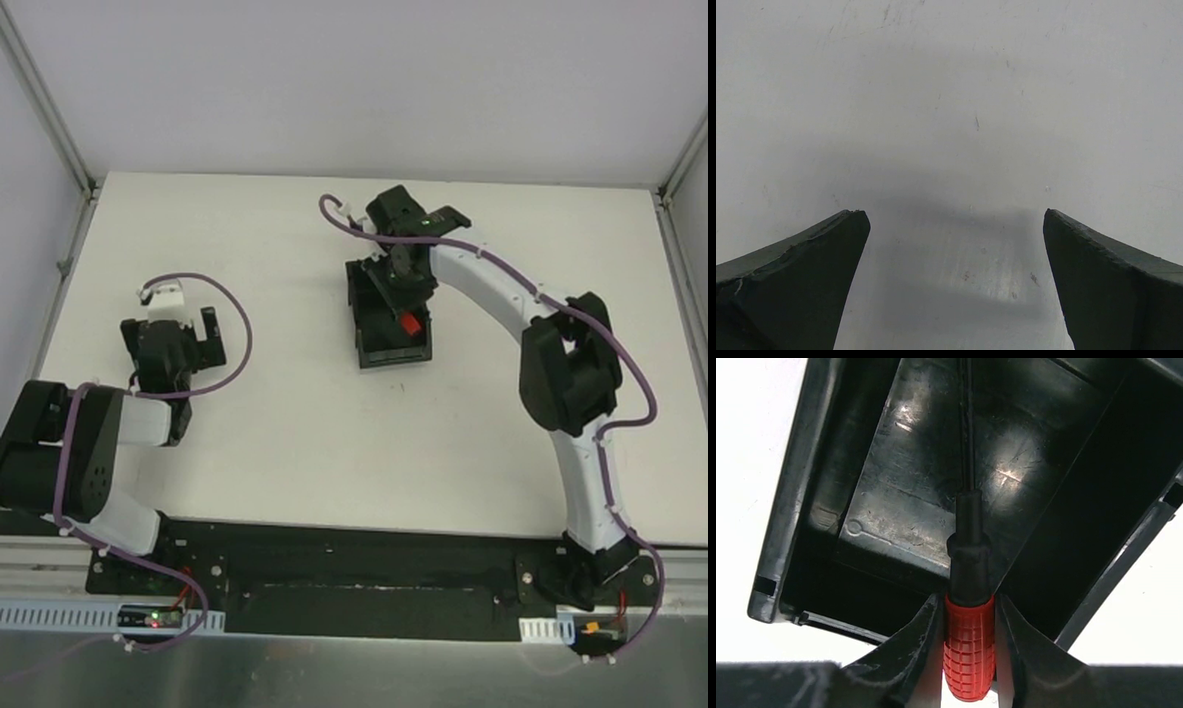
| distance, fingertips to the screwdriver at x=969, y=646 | 2cm. |
